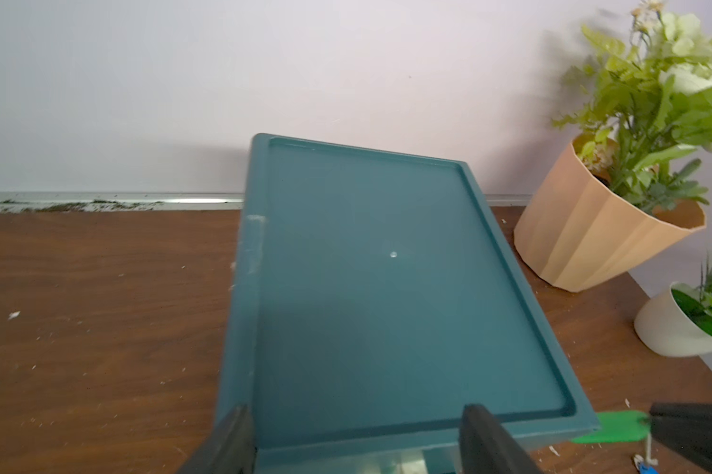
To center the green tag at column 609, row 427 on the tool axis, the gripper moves 14 centimeters to the right and 9 centimeters down.
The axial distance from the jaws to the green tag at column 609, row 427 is 5 centimeters.
